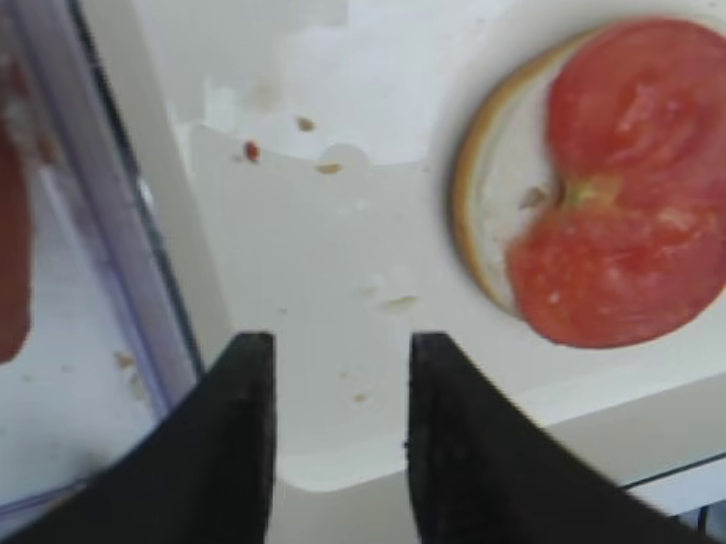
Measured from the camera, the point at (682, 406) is 269 millimetres away.
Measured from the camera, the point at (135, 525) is 68 millimetres away.
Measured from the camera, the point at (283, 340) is 221 millimetres away.
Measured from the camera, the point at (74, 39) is 163 millimetres away.
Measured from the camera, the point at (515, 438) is 87 millimetres away.
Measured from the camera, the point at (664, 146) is 189 millimetres away.
